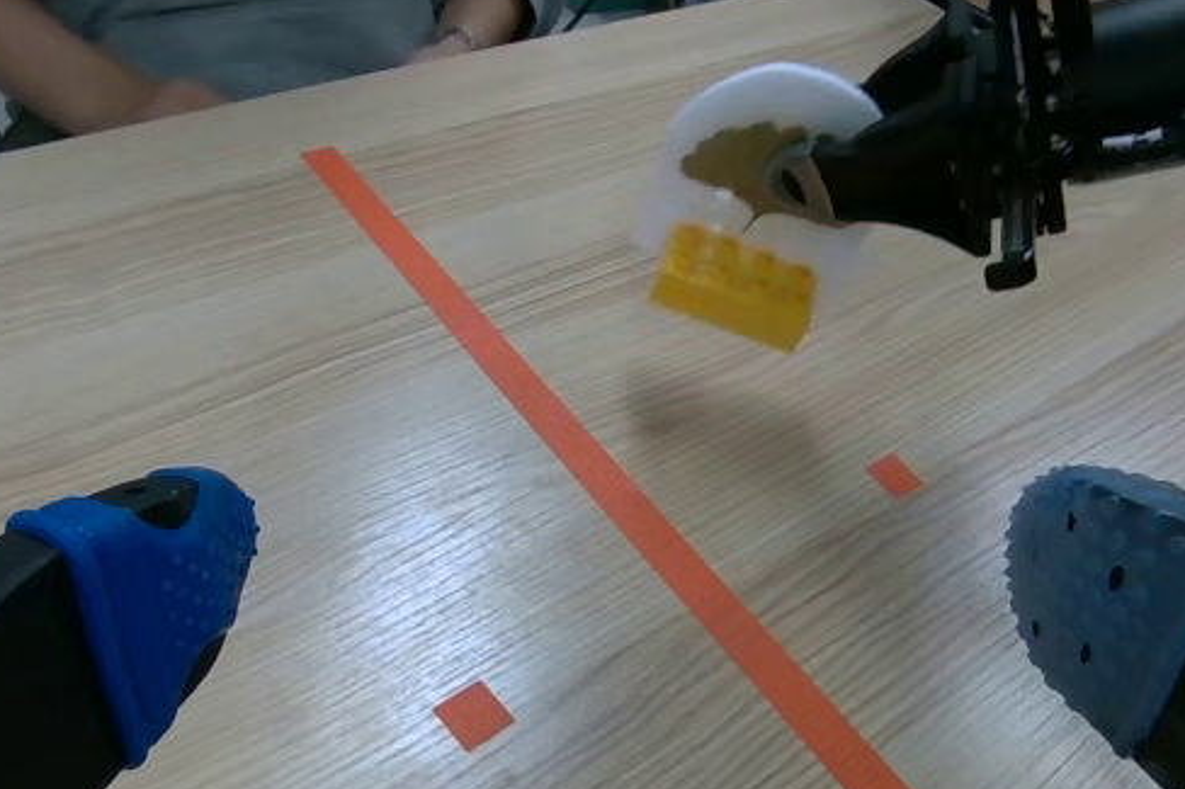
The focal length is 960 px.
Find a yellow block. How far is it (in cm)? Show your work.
Position in the image: (729, 282)
Edge pixels: (664, 259), (813, 314)
Span in pixels = sqrt((813 - 664)**2 + (314 - 259)**2) = 159 px
Physical span ~ 6.2 cm
Depth = focal length * physical span / span in pixels = 960 * 6.2 / 159 = 37.4 cm
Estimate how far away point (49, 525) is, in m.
0.084
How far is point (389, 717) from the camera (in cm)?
31.6
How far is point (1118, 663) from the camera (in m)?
0.094
